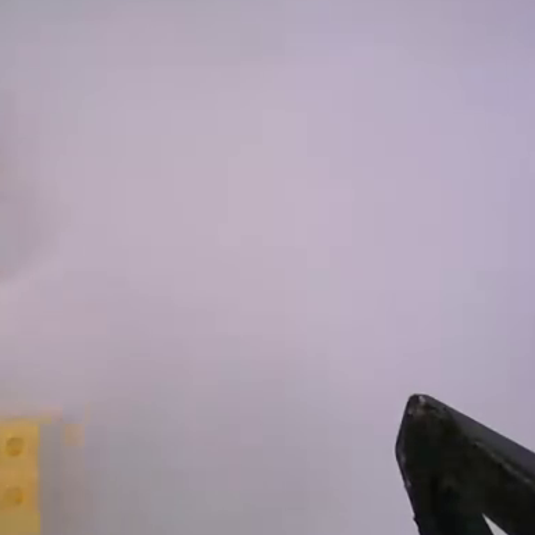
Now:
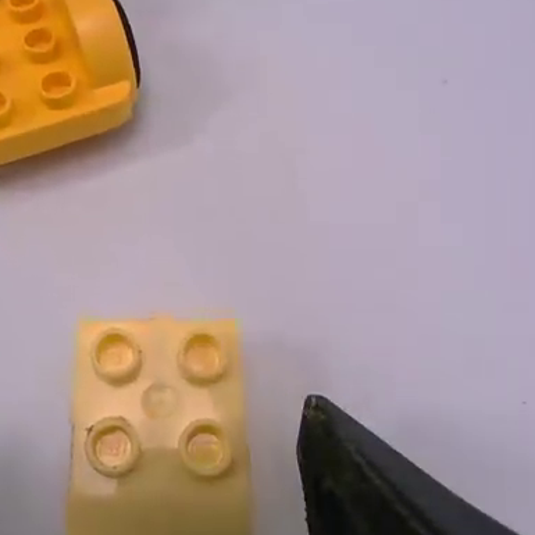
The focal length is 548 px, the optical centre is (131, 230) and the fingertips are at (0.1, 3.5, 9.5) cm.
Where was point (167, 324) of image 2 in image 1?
out of view
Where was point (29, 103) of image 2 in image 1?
out of view
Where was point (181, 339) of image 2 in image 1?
[4, 440]
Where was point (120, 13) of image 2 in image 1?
out of view
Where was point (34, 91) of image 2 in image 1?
out of view
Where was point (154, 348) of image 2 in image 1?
out of view
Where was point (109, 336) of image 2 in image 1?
out of view
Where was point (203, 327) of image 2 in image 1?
[16, 433]
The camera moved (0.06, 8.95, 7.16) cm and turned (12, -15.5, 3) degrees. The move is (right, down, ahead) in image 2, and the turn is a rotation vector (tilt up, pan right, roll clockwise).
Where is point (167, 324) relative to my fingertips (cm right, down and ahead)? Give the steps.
Same point in image 1: out of view, so can't triangulate
Depth ≈ 10.1 cm
Right of the camera = (x − centre x) × depth / focal length = (167 − 131) × 10.1 / 548 = 0.7 cm
Down from the camera = (y − centre y) × depth / focal length = (324 − 230) × 10.1 / 548 = 1.7 cm
Offset = (right, down, depth) − fingertips = (0.7, 1.7, 10.1) − (0.1, 3.5, 9.5) = (0.6, -1.8, 0.6) cm
Between the fingers? maybe
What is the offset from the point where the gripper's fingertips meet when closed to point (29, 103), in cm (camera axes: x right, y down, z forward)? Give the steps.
Same point in image 1: out of view, so can't triangulate
Depth ≈ 13.1 cm
Right of the camera = (x − centre x) × depth / focal length = (29 − 131) × 13.1 / 548 = -2.4 cm
Down from the camera = (y − centre y) × depth / focal length = (103 − 230) × 13.1 / 548 = -3.0 cm
Offset = (right, down, depth) − fingertips = (-2.4, -3.0, 13.1) − (0.1, 3.5, 9.5) = (-2.5, -6.5, 3.6) cm
Between the fingers? no
